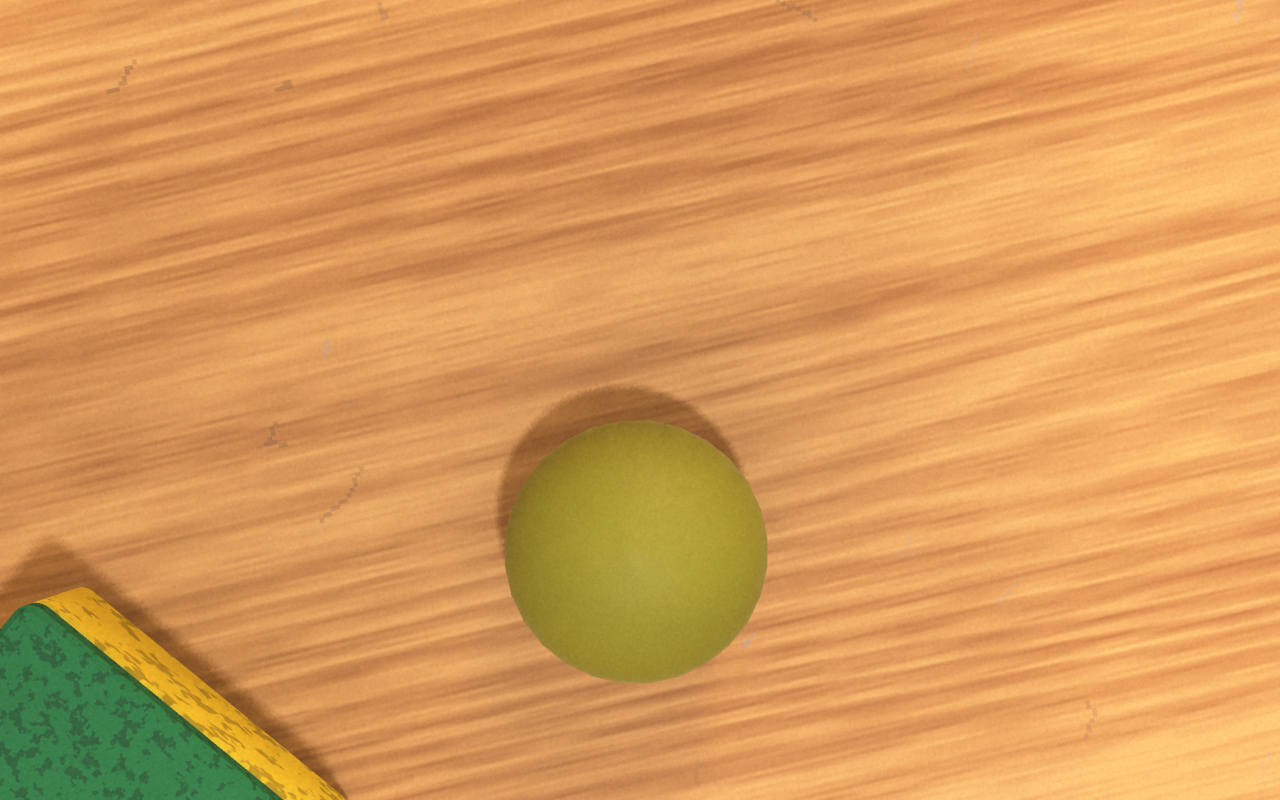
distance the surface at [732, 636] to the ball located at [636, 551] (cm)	2.4
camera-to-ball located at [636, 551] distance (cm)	35.0
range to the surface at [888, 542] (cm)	39.0
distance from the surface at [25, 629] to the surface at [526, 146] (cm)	10.8
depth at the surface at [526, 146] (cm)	38.9
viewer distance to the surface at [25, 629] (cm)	35.3
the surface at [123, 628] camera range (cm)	38.0
